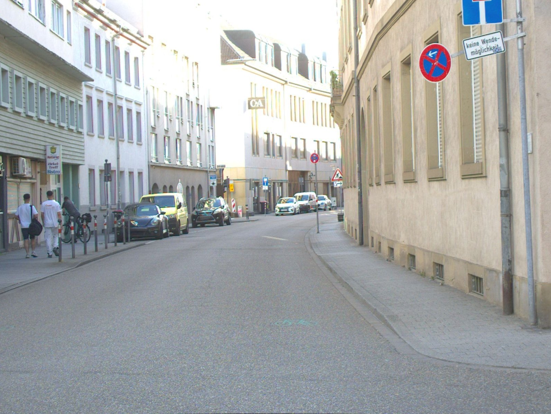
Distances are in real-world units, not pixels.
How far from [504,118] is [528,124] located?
1215mm

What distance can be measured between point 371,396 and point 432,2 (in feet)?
39.9

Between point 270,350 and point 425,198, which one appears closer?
point 270,350

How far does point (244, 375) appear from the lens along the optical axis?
9690mm

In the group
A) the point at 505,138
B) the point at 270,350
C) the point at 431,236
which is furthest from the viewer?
the point at 431,236

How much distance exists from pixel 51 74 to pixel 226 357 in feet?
98.5

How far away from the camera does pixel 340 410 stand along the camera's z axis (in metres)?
8.10

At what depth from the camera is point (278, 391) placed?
29.0ft

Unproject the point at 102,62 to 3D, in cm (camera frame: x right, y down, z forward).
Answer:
(-755, -625, 5126)

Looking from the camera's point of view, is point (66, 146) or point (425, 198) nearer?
point (425, 198)

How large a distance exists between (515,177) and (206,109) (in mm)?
65046

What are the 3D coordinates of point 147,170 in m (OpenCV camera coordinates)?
(-6.56, -1.83, 60.40)

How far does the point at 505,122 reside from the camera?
1430 centimetres

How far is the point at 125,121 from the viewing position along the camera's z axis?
55.7 meters

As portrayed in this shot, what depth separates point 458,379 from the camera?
31.3ft

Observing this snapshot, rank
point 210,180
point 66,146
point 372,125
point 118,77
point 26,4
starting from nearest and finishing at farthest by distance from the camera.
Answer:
1. point 372,125
2. point 26,4
3. point 66,146
4. point 118,77
5. point 210,180

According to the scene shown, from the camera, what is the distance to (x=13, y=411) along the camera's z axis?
316 inches

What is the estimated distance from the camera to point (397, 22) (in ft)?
77.0

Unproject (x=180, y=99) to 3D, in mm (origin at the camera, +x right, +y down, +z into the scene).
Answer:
(-5625, -6367, 70148)

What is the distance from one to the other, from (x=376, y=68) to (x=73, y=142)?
15911 mm

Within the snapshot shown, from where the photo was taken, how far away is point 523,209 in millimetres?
13463

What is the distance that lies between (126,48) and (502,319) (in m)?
46.0

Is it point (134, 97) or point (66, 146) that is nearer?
point (66, 146)
